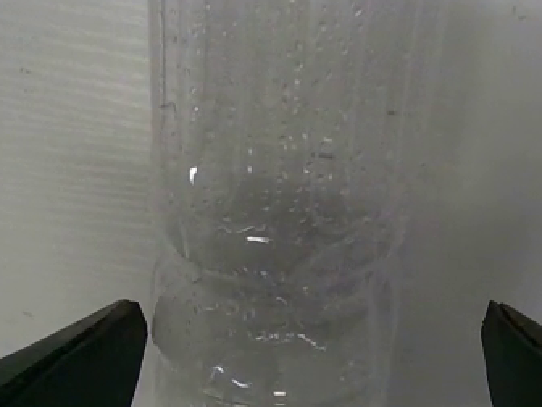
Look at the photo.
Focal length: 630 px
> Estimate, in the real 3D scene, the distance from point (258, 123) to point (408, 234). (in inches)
Just about 2.2 inches.
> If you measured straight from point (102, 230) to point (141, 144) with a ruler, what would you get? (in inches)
Close to 1.2 inches.
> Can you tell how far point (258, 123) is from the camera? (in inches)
It's about 6.9 inches away.
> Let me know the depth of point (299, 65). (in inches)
6.8 inches from the camera.
